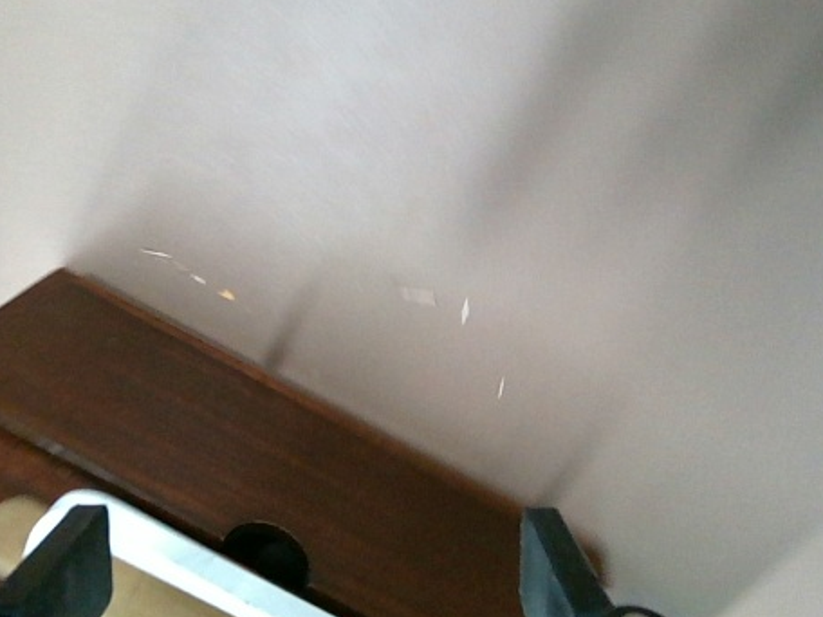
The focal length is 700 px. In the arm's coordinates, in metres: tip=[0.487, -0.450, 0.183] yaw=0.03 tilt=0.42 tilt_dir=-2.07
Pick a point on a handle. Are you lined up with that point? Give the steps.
Handle: pixel (231, 605)
Spot straight below the gripper: (428, 217)
Gap right in the image: about -0.042 m
Gap up in the image: about -0.078 m
Image right, in the arm's axes = (cos(yaw), sin(yaw)) = (cos(0.03), sin(0.03)) = (1.000, 0.030)
Image up, in the arm's axes = (-sin(yaw), cos(yaw)) = (-0.030, 1.000)
Move = gap right * image right + gap up * image up = -0.042 * (1.000, 0.030) + (-0.078) * (-0.030, 1.000) = (-0.040, -0.079) m
Target = tip + move = (0.487, -0.450) + (-0.040, -0.079) = (0.447, -0.529) m
Distance to move = sqrt((-0.040)^2 + (-0.079)^2) = 0.089 m
Lined up (within 0.02 m)? 0.089 >= 0.02, so no
